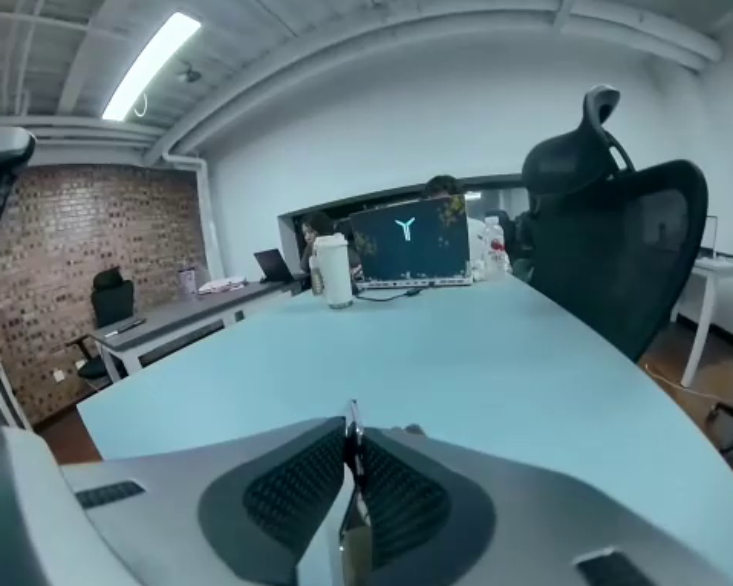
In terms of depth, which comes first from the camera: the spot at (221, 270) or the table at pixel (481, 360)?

the table at pixel (481, 360)

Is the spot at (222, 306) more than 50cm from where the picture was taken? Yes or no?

yes

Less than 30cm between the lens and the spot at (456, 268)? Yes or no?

no

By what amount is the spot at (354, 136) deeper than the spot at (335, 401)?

149.5cm

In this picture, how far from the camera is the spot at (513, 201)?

162.8cm

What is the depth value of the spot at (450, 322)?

41.4cm

